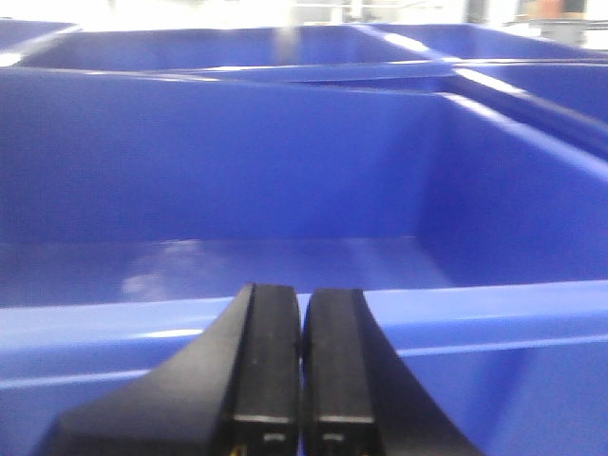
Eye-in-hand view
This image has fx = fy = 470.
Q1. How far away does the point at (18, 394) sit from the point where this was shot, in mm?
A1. Around 165mm.

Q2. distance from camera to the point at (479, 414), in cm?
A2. Maybe 21.0cm.

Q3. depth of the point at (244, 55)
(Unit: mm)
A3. About 877mm from the camera.

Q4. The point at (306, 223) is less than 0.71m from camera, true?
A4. yes

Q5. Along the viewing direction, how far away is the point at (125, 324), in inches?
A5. It's 6.4in away.

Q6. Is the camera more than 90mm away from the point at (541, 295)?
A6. yes

